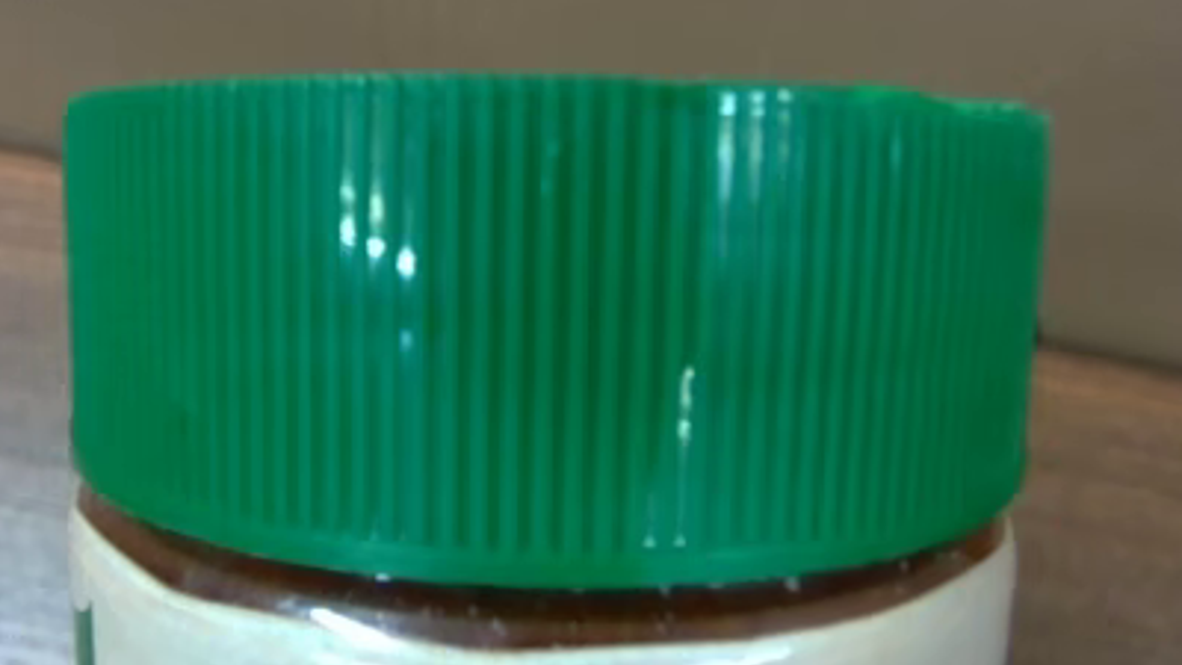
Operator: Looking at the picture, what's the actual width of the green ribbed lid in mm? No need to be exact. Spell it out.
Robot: twenty-eight millimetres
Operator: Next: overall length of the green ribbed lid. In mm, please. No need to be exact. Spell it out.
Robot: sixty-eight millimetres
